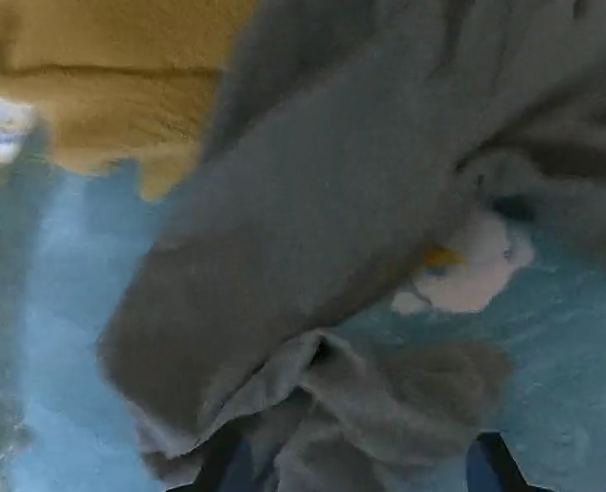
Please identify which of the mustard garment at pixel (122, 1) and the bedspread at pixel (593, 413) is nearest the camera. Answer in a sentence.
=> For the mustard garment at pixel (122, 1) versus the bedspread at pixel (593, 413), closer to the camera is the bedspread.
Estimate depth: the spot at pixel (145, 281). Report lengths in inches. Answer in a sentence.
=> From the lens, the spot at pixel (145, 281) is about 11.3 in away.
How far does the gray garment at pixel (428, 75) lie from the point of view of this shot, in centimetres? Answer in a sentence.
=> From the lens, the gray garment at pixel (428, 75) is about 25.7 cm away.
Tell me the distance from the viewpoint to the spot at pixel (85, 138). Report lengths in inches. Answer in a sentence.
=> Measured from the camera, the spot at pixel (85, 138) is 12.6 in away.
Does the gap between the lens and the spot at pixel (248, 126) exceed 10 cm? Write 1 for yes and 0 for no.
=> 1
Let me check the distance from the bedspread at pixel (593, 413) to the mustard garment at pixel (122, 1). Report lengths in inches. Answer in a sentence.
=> The distance of the bedspread at pixel (593, 413) from the mustard garment at pixel (122, 1) is about 14.7 in.
